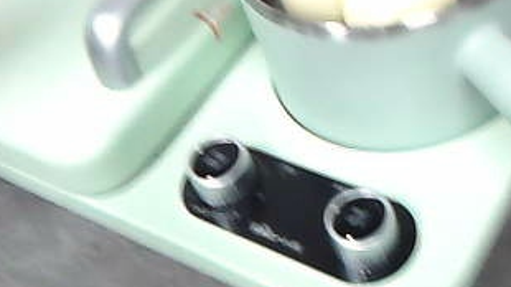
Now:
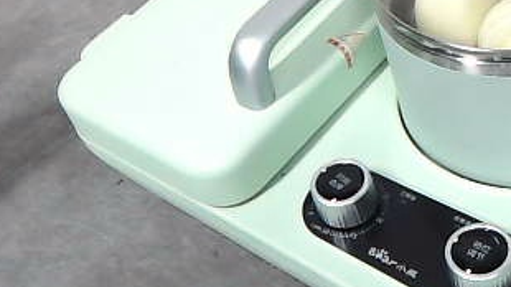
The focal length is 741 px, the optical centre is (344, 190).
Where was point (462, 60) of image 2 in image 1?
[328, 29]
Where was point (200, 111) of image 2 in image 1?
[62, 98]
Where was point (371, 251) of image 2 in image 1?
[254, 228]
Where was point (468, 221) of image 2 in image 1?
[346, 188]
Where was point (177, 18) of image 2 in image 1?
[31, 2]
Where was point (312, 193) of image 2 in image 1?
[188, 174]
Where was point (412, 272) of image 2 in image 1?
[296, 246]
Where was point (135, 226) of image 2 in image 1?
[8, 225]
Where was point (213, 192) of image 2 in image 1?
[85, 181]
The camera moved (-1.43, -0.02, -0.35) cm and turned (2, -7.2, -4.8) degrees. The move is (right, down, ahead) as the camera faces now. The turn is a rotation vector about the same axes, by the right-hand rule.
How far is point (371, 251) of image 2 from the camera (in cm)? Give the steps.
In image 1: (254, 228)
Lens distortion: small
Corrected for the turn = (254, 228) rotated by (-2, 7.2, 4.8) degrees = (343, 250)
Disparity in x = 343 - 371 = -28 px
Pixels from centre = 343 - 344 = -1 px
Depth = (focal length * move right - pixels from centre * move ahead) / disparity = (741 * (-1.43) - (-1) * (-0.35)) / (-28) = (-1059.63 - 0.35) / (-28) = -1059.98 / (-28) = 37.9 cm
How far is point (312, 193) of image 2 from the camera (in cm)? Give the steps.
In image 1: (188, 174)
Lens distortion: small
Corrected for the turn = (188, 174) rotated by (-2, 7.2, 4.8) degrees = (284, 191)
Disparity in x = 284 - 312 = -28 px
Pixels from centre = 284 - 344 = -60 px
Depth = (focal length * move right - pixels from centre * move ahead) / disparity = (741 * (-1.43) - (-60) * (-0.35)) / (-28) = (-1059.63 - 21) / (-28) = -1080.63 / (-28) = 38.6 cm
